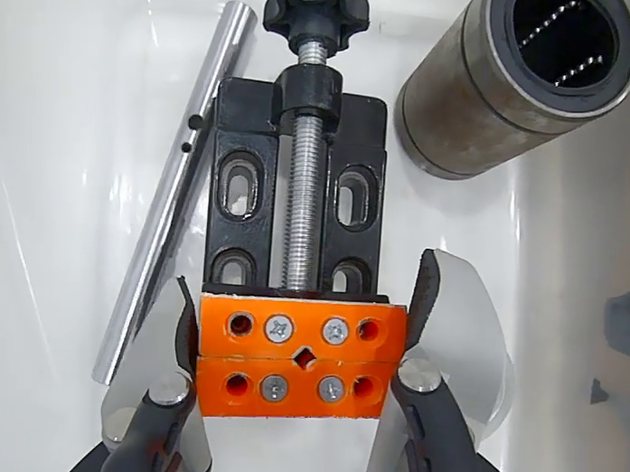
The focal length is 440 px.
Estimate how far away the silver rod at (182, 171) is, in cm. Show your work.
Actual span ≈ 16.0 cm
Edges: (106, 383), (243, 3)
Span in the image = √((243 - 106)² + (383 - 3)²) = 404 px
Distance = focal length × actual span / span in the image = 440 × 16.0 / 404 = 17.4 cm
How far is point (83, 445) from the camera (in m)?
0.17
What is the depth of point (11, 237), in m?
0.17
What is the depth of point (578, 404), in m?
0.16
